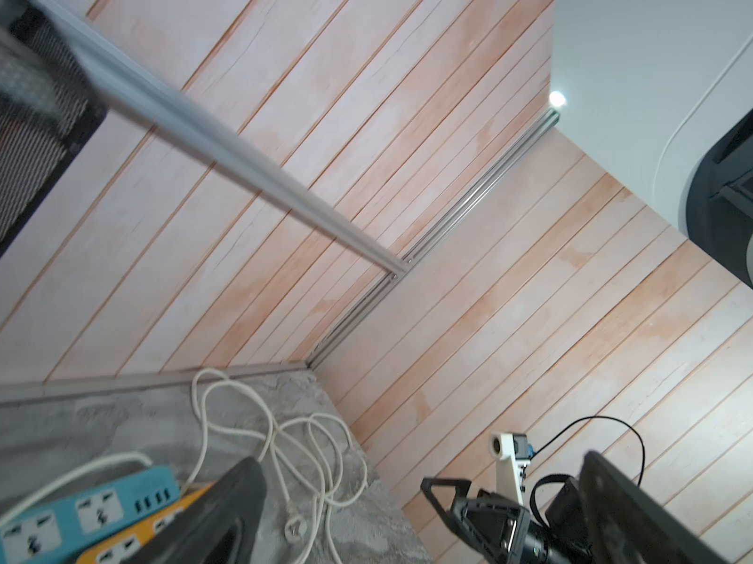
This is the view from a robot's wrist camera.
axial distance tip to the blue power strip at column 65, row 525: 0.11 m.
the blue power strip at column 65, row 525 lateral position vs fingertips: Left by 0.35 m.
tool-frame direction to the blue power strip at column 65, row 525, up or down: Down.
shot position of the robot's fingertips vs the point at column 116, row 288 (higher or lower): Lower.
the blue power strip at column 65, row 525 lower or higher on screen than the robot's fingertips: Lower.
